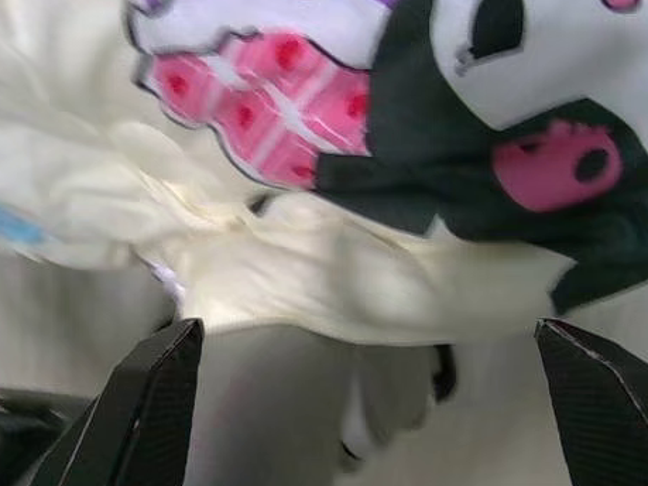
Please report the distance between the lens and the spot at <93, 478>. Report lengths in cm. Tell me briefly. Roughly 6.8 centimetres from the viewpoint.
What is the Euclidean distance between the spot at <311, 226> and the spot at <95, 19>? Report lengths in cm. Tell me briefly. approx 9.9 centimetres
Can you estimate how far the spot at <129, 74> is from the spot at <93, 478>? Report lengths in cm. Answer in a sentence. It's about 14.5 centimetres.
